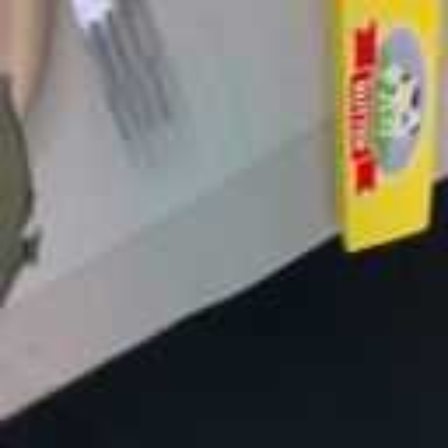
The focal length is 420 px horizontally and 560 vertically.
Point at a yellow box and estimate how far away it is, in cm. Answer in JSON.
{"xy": [386, 50], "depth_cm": 15.1}
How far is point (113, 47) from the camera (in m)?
0.16
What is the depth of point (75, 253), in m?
0.19
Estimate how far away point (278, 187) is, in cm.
17.4
